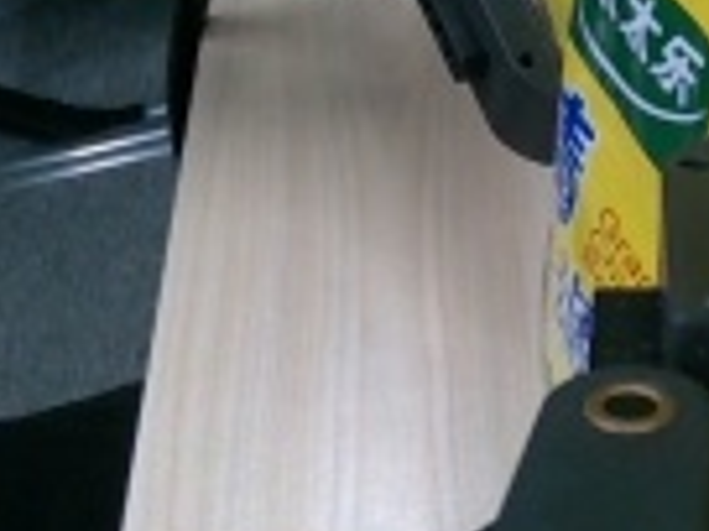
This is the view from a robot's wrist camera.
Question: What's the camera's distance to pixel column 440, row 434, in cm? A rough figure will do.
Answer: approx. 29 cm

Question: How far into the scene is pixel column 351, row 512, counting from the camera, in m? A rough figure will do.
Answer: approx. 0.29 m

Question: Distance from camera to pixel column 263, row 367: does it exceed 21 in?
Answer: no

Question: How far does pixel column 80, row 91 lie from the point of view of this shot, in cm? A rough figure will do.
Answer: approx. 154 cm

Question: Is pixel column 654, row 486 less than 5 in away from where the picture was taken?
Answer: yes

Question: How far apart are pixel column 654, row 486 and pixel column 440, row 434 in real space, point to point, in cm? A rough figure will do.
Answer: approx. 23 cm

